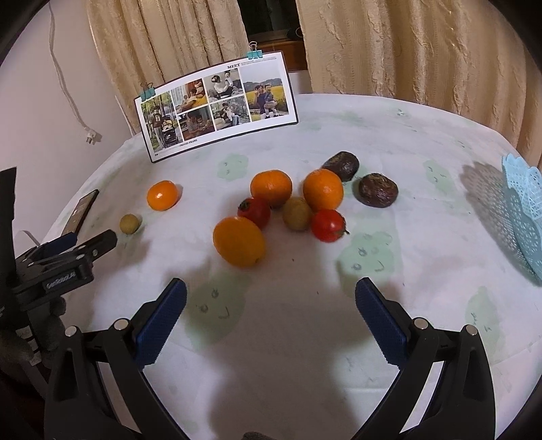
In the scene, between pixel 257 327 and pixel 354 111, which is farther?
pixel 354 111

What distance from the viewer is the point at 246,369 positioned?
0.110m

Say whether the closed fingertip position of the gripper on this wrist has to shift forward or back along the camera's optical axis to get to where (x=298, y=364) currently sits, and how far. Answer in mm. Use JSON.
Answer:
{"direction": "back", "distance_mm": 22}

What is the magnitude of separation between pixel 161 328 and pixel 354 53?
70.0 centimetres

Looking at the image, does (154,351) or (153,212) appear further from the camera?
(153,212)

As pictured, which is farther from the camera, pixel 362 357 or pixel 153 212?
pixel 153 212

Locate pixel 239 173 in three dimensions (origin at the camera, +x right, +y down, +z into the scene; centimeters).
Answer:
(-3.7, -6.3, 26.0)

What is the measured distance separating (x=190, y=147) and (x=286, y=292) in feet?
1.062

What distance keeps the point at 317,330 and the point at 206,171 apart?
248 mm

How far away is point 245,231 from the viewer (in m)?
0.150

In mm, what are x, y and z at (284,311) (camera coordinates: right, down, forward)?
(11, 62, 134)

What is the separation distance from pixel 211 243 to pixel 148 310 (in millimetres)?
116

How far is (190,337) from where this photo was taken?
0.426 feet

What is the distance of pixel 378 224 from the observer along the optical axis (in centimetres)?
16.7

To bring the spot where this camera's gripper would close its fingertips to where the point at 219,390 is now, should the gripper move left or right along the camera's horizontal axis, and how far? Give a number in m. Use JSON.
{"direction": "left", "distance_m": 0.034}

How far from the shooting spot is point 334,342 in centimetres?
11.3

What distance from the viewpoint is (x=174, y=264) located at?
0.589 ft

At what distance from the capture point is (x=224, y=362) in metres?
0.115

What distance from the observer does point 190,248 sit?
18.9cm

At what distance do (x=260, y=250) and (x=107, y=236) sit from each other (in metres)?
0.145

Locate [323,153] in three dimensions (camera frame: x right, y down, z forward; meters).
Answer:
(0.072, -0.090, 0.257)

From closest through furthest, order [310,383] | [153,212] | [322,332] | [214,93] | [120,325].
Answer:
[120,325] < [310,383] < [322,332] < [153,212] < [214,93]

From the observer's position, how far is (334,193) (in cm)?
16.8

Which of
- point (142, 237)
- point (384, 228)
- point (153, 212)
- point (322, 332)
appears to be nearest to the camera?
point (322, 332)

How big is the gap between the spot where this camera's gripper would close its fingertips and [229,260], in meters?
0.040

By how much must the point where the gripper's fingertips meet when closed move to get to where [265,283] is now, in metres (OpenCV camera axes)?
(-0.004, 0.009, 0.023)

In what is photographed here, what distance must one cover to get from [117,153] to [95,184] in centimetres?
17.8
